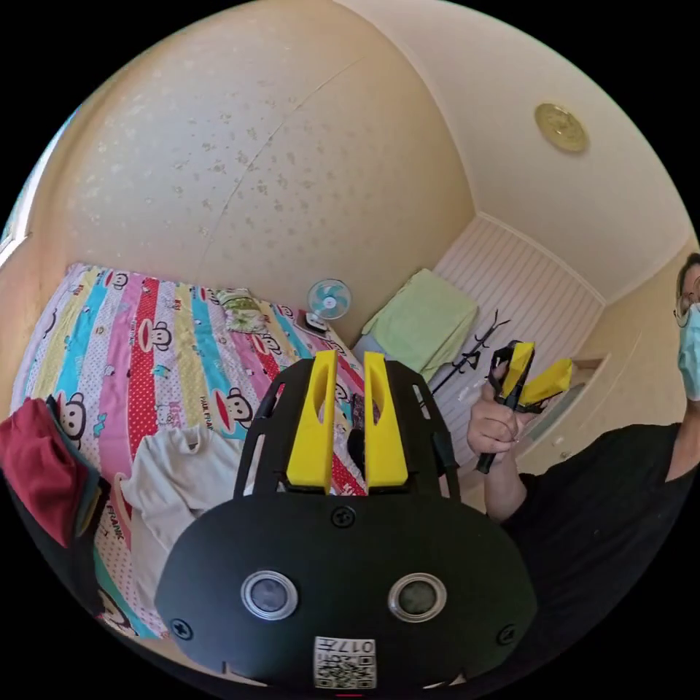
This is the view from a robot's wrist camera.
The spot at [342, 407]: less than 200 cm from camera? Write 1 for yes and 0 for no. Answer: 1
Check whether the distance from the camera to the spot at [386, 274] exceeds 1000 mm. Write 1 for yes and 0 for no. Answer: 1
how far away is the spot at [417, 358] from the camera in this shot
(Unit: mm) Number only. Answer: 2521
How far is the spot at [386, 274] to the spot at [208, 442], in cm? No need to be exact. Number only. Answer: 240
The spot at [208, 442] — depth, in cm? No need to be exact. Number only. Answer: 61
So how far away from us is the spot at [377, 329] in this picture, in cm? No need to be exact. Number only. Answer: 280
